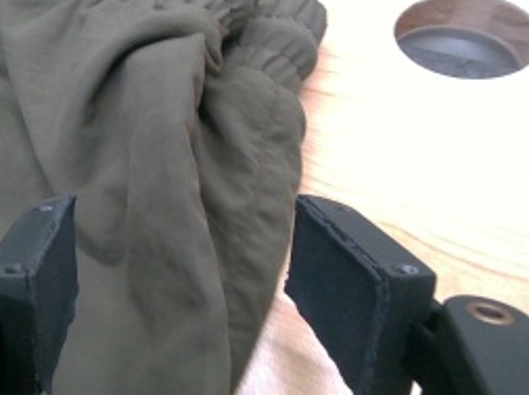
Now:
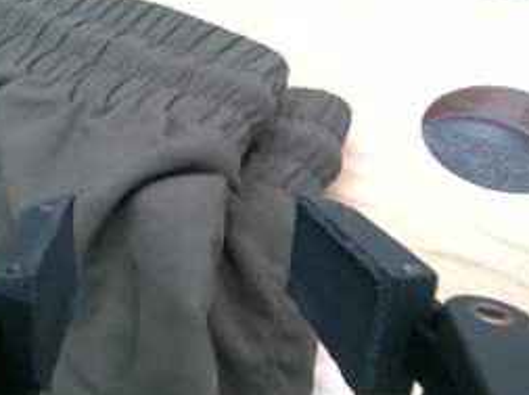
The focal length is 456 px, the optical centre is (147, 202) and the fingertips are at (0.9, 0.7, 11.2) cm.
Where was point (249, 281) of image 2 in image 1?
[229, 141]
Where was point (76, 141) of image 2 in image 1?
[73, 29]
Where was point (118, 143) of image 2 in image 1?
[110, 23]
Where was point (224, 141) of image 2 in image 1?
[207, 16]
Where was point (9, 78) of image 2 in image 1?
out of view
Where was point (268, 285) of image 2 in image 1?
[248, 147]
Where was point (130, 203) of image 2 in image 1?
[122, 68]
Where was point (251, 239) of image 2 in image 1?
[232, 109]
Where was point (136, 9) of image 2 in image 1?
out of view
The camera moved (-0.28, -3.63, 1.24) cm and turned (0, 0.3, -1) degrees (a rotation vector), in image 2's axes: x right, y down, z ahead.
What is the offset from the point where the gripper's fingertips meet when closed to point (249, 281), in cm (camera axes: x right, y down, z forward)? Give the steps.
In image 1: (229, 141)
Lens distortion: small
Corrected for the turn = (229, 141) rotated by (0, -0.3, 1) degrees = (228, 142)
Disparity in y = 142 − 281 = -139 px
Pixels from centre = 142 − 202 = -60 px
Depth = (focal length × move down − pixels from centre × move ahead) ÷ disparity = (456 × (-3.63) − (-60) × 1.24) ÷ (-139) = (-1655.28 − (-74.4)) ÷ (-139) = -1580.88 ÷ (-139) = 11.4 cm
Right of the camera = (x − centre x) × depth ÷ focal length = (249 − 147) × 11.4 ÷ 456 = 2.5 cm
Down from the camera = (y − centre y) × depth ÷ focal length = (281 − 202) × 11.4 ÷ 456 = 2.0 cm
From the fingertips = (right, down, depth) − fingertips = (2.5, 2.0, 11.4) − (0.9, 0.7, 11.2) = (1.6, 1.3, 0.2) cm
Between the fingers? maybe
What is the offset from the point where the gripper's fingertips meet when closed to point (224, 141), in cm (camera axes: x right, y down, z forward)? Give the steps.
In image 1: (207, 16)
Lens distortion: small
Corrected for the turn = (207, 16) rotated by (0, -0.3, 1) degrees = (208, 17)
Disparity in y = 17 − 141 = -124 px
Pixels from centre = 17 − 202 = -185 px
Depth = (focal length × move down − pixels from centre × move ahead) ÷ disparity = (456 × (-3.63) − (-185) × 1.24) ÷ (-124) = (-1655.28 − (-229.4)) ÷ (-124) = -1425.88 ÷ (-124) = 11.5 cm
Right of the camera = (x − centre x) × depth ÷ focal length = (224 − 147) × 11.5 ÷ 456 = 1.9 cm
Down from the camera = (y − centre y) × depth ÷ focal length = (141 − 202) × 11.5 ÷ 456 = -1.5 cm
From the fingertips = (right, down, depth) − fingertips = (1.9, -1.5, 11.5) − (0.9, 0.7, 11.2) = (1.0, -2.2, 0.3) cm
Between the fingers? no
